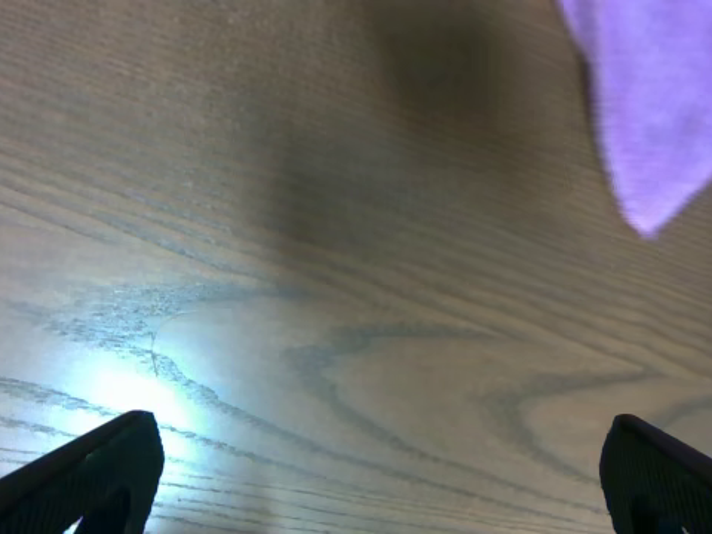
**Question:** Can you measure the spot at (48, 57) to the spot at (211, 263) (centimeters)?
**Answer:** 11.4 centimeters

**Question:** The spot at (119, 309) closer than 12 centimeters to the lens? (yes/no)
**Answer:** no

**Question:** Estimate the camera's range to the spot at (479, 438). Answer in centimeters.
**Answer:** 26.2 centimeters

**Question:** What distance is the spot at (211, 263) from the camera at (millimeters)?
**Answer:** 233 millimeters

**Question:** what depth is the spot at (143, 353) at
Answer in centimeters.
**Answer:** 22.9 centimeters

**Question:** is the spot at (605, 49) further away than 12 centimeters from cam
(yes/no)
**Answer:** yes

